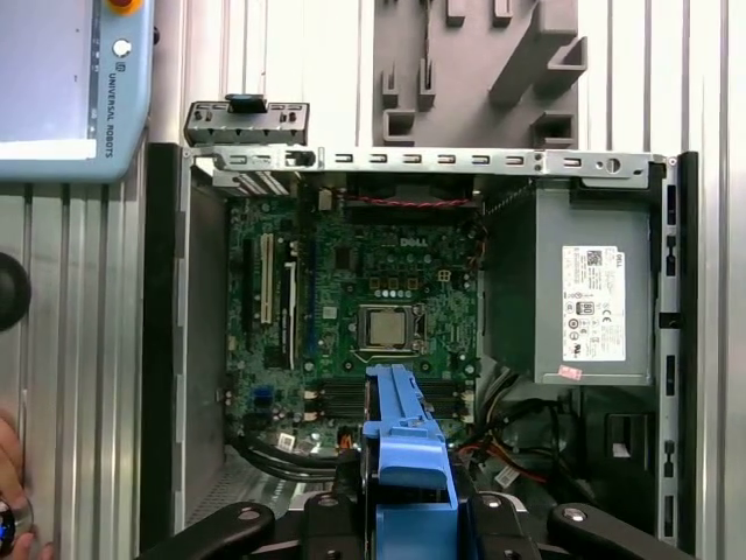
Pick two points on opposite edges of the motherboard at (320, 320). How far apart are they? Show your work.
Actual span ≈ 24.5 cm
Endpoints: (228, 319), (479, 322)
Span in the image = √((479 - 228)² + (322 - 319)²) = 251 px
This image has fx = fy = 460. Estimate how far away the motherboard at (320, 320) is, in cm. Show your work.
Distance from the camera = focal length · actual span / span in the image = 460 · 24.5 / 251 = 44.9 cm
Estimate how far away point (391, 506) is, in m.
0.116
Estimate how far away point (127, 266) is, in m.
0.469
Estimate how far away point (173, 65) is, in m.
0.471
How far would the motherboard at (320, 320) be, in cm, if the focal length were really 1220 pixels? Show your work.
Distance from the camera = focal length · actual span / span in the image = 1220 · 24.5 / 251 = 119.1 cm
